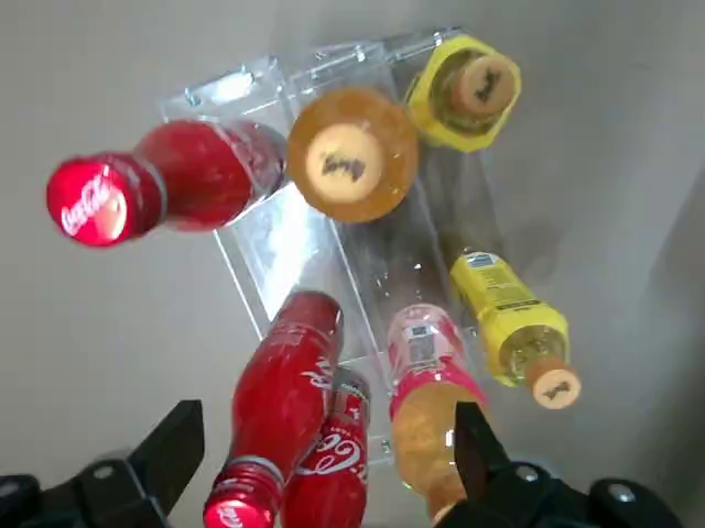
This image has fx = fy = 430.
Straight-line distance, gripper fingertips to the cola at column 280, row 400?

Measured at the fingertips, my distance to the cola at column 280, row 400 is 61 millimetres.

